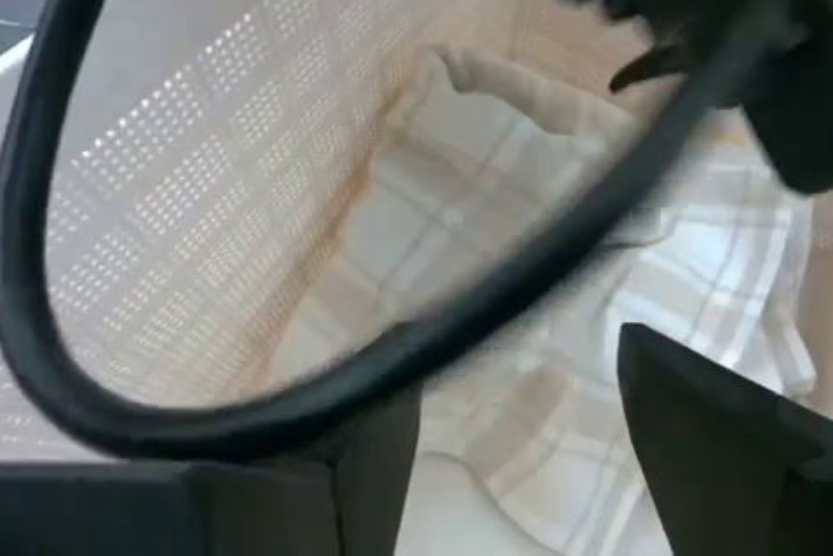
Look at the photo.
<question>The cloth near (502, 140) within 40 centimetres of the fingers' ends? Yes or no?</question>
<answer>Yes.</answer>
